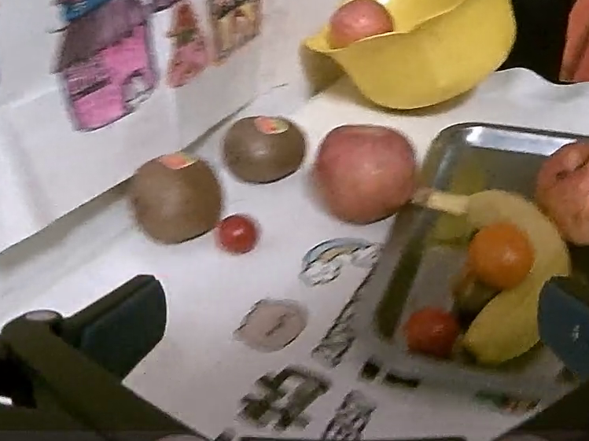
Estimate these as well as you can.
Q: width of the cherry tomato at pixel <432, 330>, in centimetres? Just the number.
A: 3
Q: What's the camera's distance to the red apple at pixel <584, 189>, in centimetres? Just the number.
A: 32
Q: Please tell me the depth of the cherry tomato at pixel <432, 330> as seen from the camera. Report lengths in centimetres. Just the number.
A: 27
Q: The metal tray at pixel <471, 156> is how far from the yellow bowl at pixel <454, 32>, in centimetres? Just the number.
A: 10
